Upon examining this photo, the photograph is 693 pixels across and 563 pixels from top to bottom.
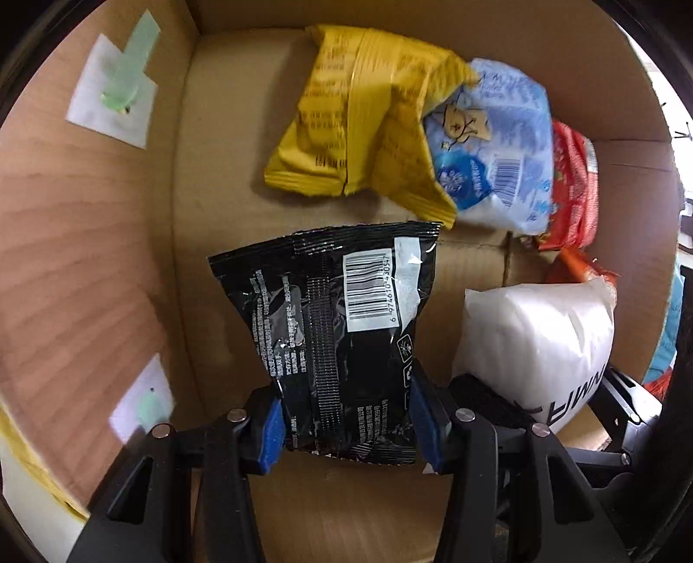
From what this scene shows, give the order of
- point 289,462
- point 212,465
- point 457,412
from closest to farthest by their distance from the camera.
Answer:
point 212,465
point 457,412
point 289,462

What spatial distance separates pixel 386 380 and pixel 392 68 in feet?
0.412

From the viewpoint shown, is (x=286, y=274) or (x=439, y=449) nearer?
(x=439, y=449)

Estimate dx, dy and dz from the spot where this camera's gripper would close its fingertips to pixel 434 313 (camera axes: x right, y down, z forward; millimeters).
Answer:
(44, -24, 3)

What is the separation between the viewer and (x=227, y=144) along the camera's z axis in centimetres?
8.3

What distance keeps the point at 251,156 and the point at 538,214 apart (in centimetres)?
14.7

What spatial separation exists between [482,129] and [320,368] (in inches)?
5.09

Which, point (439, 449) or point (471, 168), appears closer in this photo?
point (439, 449)

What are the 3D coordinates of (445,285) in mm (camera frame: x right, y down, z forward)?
(48, -4, 129)

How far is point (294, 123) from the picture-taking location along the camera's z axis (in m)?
0.087

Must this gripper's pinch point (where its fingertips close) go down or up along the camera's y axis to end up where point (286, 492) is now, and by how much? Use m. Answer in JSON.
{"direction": "down", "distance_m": 0.105}

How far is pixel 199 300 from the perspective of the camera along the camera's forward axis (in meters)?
0.103

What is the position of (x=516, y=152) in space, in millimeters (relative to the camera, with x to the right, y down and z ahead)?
(85, -72, 102)

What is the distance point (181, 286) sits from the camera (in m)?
0.099

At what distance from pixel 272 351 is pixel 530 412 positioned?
4.53 inches

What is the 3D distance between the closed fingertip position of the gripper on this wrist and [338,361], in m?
0.042

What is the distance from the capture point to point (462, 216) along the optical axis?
116mm

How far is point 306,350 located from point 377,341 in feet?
0.082

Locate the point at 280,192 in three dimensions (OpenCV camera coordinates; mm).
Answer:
(-28, -40, 98)

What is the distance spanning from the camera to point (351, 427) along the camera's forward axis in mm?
94

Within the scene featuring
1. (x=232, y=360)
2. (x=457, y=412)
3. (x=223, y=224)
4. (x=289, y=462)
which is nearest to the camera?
(x=457, y=412)

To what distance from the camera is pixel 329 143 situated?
0.293 ft

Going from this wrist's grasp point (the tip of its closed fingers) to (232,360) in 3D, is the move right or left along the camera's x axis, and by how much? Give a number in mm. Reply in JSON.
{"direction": "left", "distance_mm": 56}

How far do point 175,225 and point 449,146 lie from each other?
0.408ft

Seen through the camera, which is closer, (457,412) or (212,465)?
(212,465)

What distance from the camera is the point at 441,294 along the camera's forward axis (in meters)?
0.131

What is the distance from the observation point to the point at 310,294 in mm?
88
